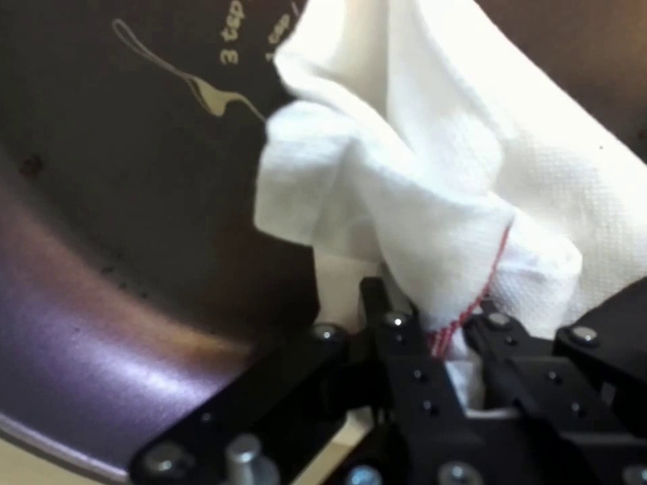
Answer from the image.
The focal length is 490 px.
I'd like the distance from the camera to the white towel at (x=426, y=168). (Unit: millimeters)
It's roughly 137 millimeters from the lens.

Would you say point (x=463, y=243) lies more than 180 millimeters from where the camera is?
No.

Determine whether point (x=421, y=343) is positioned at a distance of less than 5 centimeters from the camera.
No.

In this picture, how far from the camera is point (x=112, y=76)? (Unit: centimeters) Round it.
16 centimeters, roughly.

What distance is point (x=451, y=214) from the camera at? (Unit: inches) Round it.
Somewhere near 5 inches.

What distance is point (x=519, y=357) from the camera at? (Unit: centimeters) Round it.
Its depth is about 11 centimeters.

